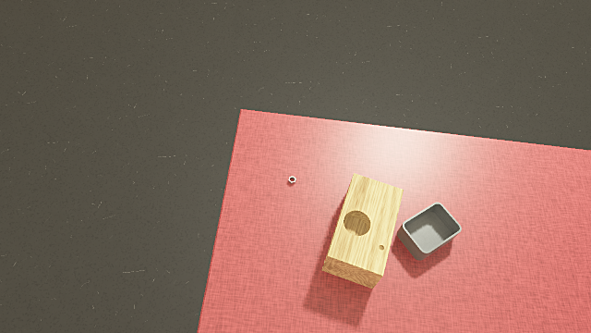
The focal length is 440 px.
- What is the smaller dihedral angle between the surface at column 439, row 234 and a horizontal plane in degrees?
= 0
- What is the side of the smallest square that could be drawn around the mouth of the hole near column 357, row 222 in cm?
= 3
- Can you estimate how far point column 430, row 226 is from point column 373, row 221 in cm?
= 11
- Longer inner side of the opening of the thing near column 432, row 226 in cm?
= 6
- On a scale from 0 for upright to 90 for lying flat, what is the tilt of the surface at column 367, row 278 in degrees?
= 0
